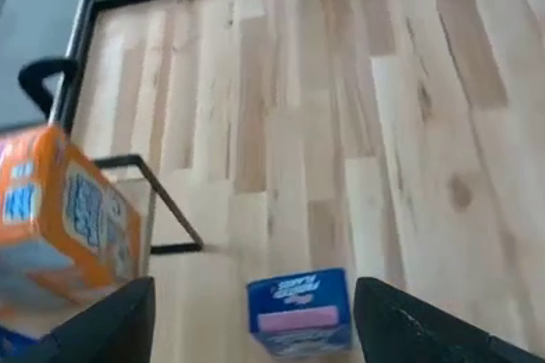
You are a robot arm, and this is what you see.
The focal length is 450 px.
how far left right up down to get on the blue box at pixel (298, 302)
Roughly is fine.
right by 44 millimetres, then down by 107 millimetres
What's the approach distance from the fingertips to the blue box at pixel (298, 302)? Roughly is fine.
182 millimetres
